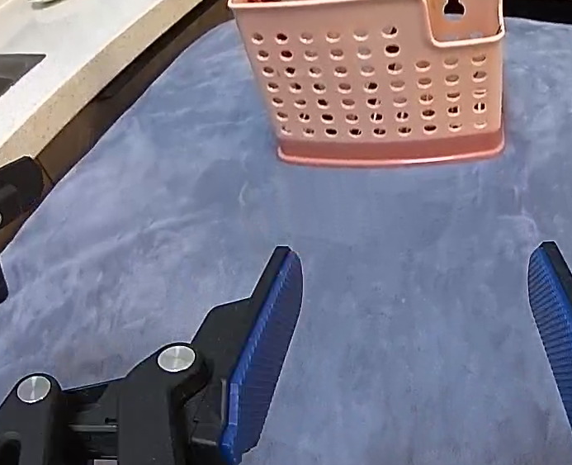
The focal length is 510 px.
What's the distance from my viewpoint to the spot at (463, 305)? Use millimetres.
300 mm

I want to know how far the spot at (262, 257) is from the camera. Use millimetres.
371 mm

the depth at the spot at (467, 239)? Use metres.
0.330 m

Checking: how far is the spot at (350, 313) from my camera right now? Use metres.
0.322 m

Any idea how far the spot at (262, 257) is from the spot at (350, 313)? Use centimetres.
8.2 cm

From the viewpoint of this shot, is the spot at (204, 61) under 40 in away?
yes

